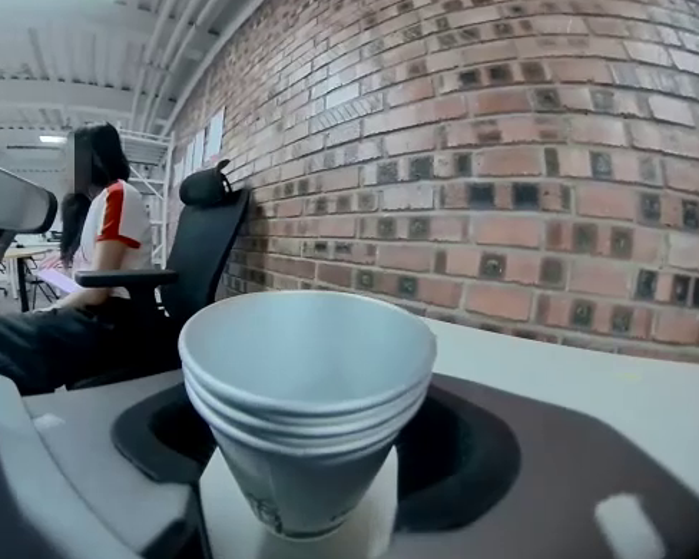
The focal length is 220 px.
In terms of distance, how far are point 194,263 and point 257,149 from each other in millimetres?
479

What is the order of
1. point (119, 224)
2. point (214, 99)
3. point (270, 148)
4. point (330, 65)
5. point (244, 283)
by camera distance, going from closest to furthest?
point (119, 224)
point (330, 65)
point (270, 148)
point (244, 283)
point (214, 99)

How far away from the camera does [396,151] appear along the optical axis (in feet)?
1.310

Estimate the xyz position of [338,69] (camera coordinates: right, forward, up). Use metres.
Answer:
(-0.007, 0.434, 0.567)

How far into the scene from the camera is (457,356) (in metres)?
0.262

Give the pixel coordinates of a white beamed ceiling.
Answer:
(143, 30)

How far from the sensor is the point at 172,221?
1428 millimetres

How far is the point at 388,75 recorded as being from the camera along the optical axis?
370 millimetres

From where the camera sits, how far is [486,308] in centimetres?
34.7

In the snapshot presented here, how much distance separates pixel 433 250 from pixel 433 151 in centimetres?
18.6

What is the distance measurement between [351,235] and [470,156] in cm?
28.5

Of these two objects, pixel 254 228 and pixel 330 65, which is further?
pixel 254 228

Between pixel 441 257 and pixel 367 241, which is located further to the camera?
pixel 367 241

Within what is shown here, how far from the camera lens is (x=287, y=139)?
569 mm

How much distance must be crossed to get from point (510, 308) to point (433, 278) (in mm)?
142

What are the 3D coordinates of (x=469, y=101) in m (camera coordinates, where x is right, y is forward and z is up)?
(0.233, 0.303, 0.316)

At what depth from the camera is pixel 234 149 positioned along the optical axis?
29.66 inches

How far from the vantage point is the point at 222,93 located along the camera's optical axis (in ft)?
2.683
